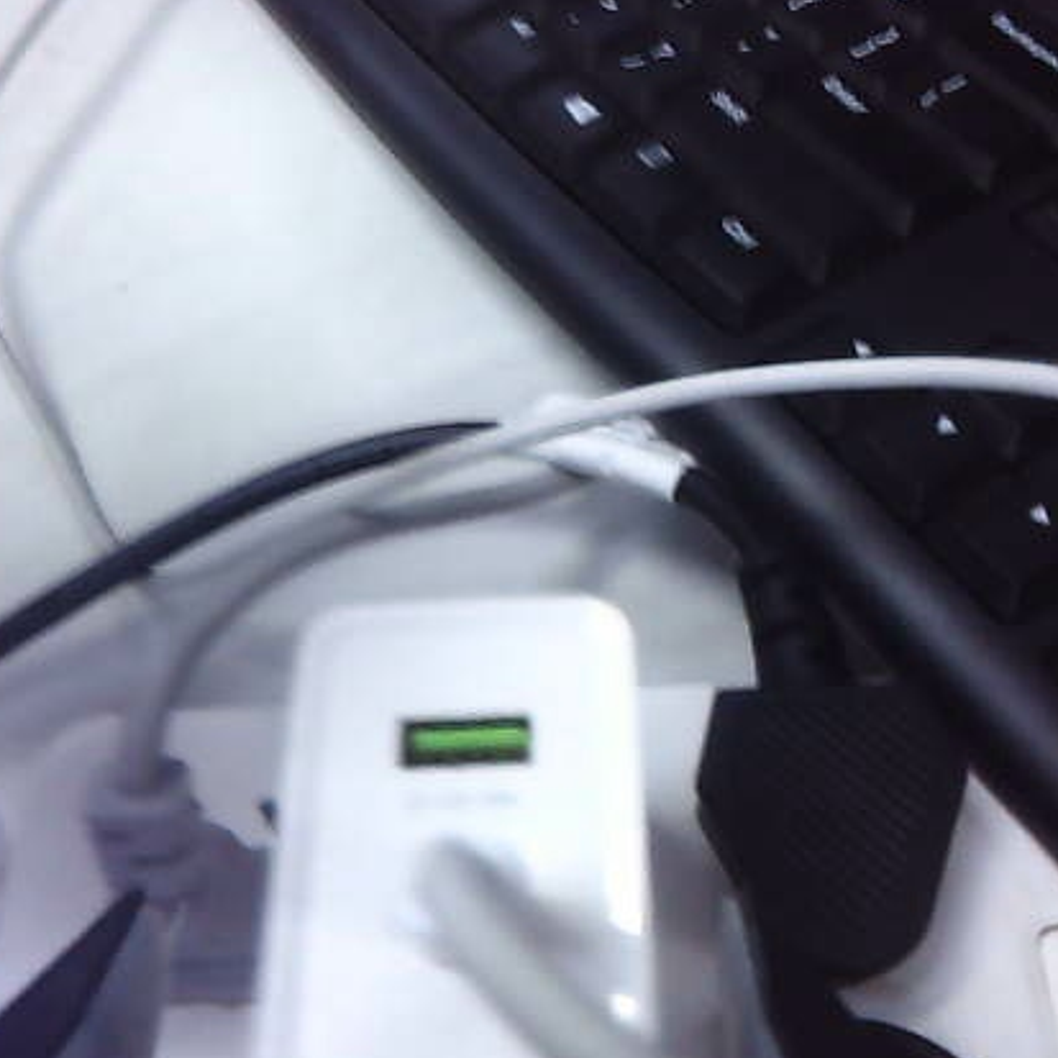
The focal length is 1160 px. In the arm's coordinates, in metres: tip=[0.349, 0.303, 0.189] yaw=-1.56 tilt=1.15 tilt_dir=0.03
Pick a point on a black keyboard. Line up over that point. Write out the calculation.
Black keyboard: at (836, 101)
Where the gripper would land: (451, 927)
Error right in the picture ≈ 0.058 m
Error up in the picture ≈ 0.160 m
Picture right, in the arm's axes = (cos(yaw), sin(yaw)) = (cos(-1.56), sin(-1.56)) = (0.011, -1.000)
Picture up, in the arm's axes = (-sin(yaw), cos(yaw)) = (1.000, 0.011)
Move = error right × picture right + error up × picture up = 0.058 × (0.011, -1.000) + 0.160 × (1.000, 0.011) = (0.161, -0.056) m
Target = tip + move = (0.349, 0.303) + (0.161, -0.056) = (0.510, 0.247) m
Length of the move = √(0.161² + (-0.056)²) = 0.170 m
Lined up before the move (within 0.02 m)? 0.170 ≥ 0.02, so no
